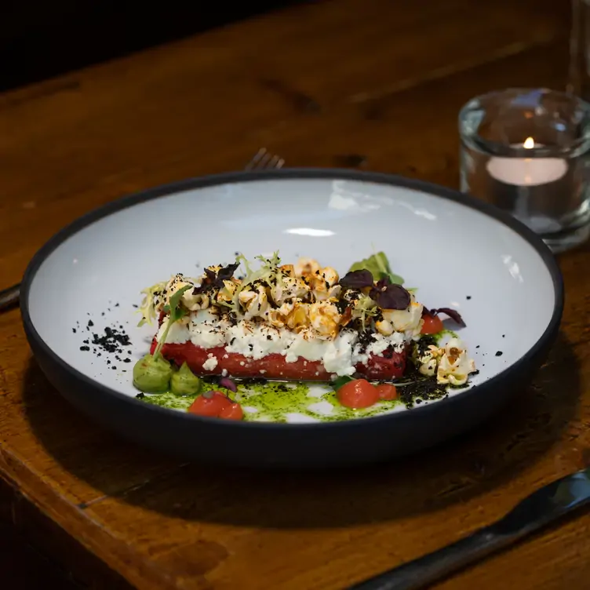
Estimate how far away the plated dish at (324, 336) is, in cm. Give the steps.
Edges: (132, 372), (475, 366)
True size ≈ 14.1 cm
Apparent size = √((475 − 132)² + (372 − 366)²) = 343 px
Focal length ≈ 2040 px
Distance = focal length × true size / apparent size = 2040 × 14.1 / 343 = 83.9 cm
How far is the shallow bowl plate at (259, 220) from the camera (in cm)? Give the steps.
Edges: (20, 308), (562, 308)
True size ≈ 23.8 cm
Apparent size = 562 − 20 = 542 px
Distance = focal length × true size / apparent size = 2040 × 23.8 / 542 = 89.6 cm
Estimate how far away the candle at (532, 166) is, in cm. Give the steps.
Edges: (486, 164), (567, 164)
True size ≈ 3.8 cm
Apparent size = 567 − 486 = 81 px
Distance = focal length × true size / apparent size = 2040 × 3.8 / 81 = 95.7 cm
